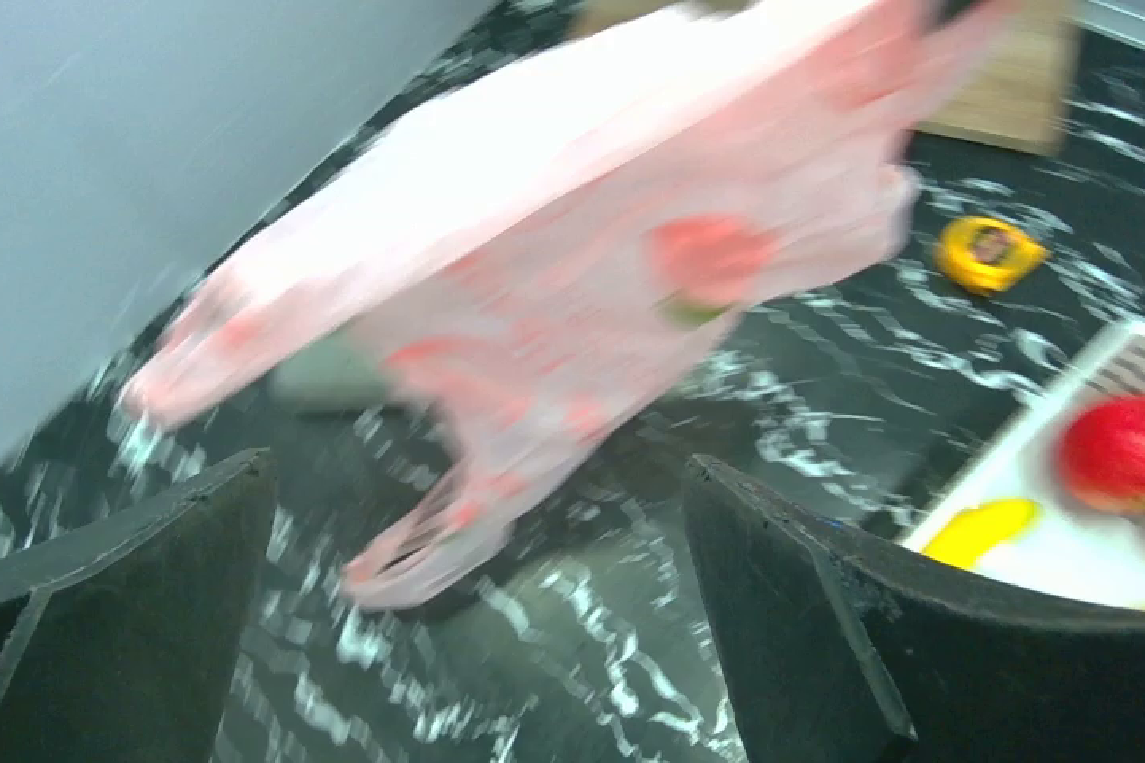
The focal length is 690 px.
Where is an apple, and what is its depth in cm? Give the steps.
Position in the image: (1115, 449)
Edges: (1115, 398), (1115, 512)
Apparent size = 512 - 398 = 114 px
True size ≈ 7.5 cm
Distance from the camera = focal length * true size / apparent size = 690 * 7.5 / 114 = 45.4 cm
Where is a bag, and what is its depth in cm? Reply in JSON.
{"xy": [651, 183], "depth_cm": 25.0}
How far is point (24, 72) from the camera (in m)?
0.430
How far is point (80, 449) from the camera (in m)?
0.591
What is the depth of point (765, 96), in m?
0.236
